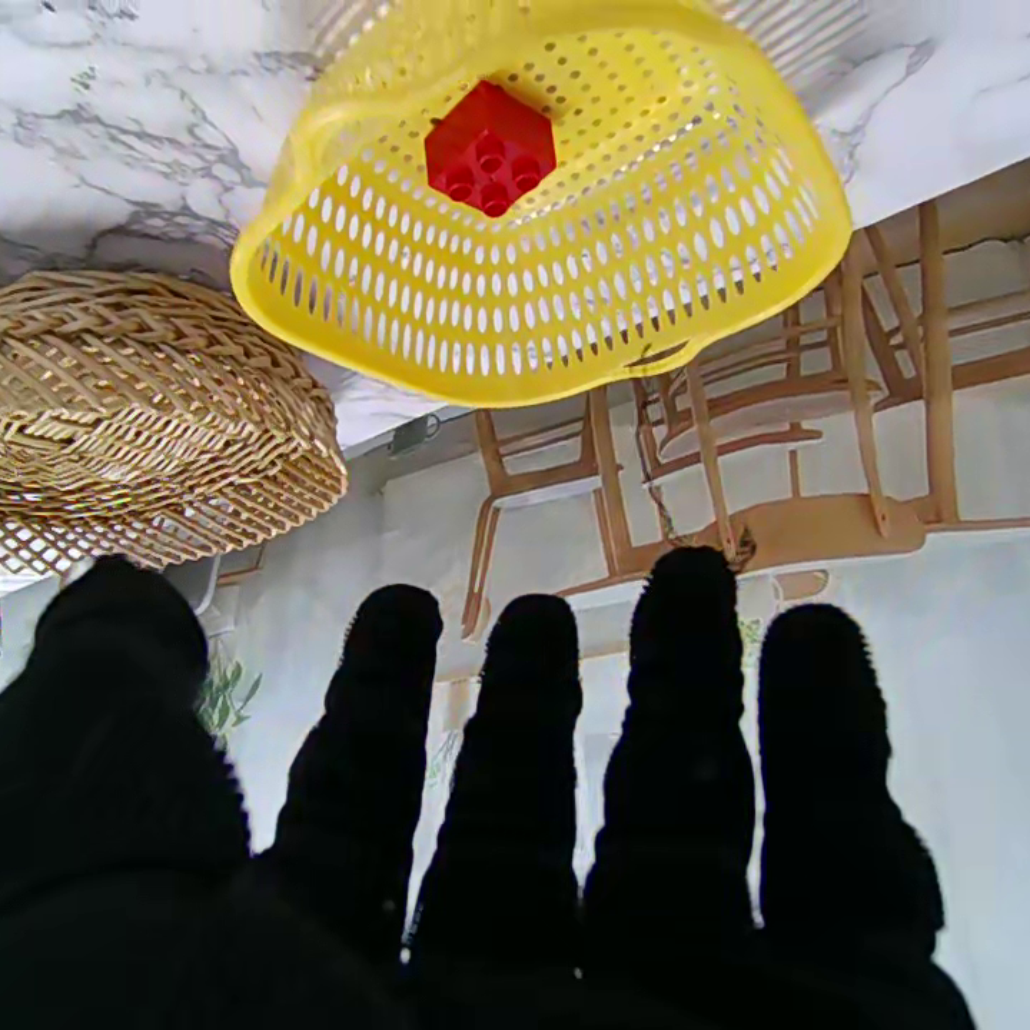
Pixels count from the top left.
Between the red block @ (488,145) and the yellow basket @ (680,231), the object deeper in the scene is the yellow basket.
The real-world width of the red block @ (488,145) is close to 4 centimeters.
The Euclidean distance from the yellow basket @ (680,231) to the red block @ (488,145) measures 8 centimeters.
